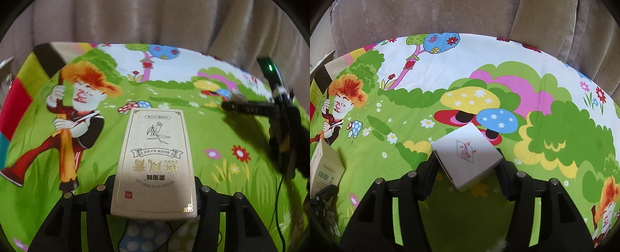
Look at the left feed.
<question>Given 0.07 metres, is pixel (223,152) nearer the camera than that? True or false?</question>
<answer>False.</answer>
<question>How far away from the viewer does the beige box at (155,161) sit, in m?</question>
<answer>Roughly 0.078 metres from the viewpoint.</answer>
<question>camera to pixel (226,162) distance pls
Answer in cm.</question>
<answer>Roughly 13.7 centimetres.</answer>
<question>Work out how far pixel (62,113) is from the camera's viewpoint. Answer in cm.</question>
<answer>Depth: 13.7 centimetres.</answer>
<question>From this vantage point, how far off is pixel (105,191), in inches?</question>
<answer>Looks like 2.8 inches.</answer>
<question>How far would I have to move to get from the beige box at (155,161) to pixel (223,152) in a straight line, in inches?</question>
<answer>They're about 4.7 inches apart.</answer>
